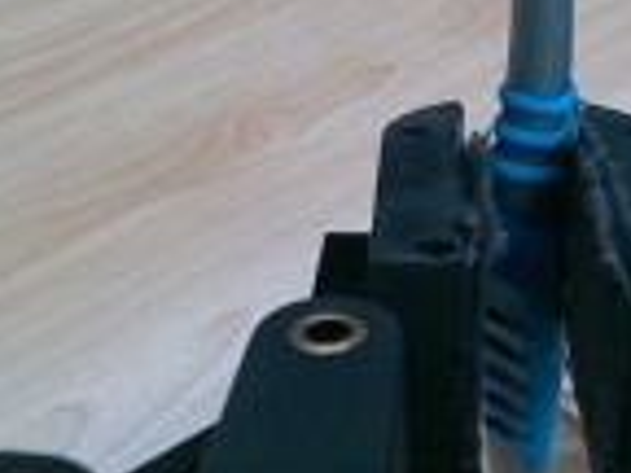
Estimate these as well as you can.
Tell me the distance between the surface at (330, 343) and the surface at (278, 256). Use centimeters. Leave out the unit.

22.0

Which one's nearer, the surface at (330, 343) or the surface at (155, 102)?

surface at (330, 343)

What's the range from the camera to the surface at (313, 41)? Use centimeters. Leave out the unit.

34.9

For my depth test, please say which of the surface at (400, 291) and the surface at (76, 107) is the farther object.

surface at (76, 107)

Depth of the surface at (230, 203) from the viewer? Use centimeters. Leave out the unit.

30.7

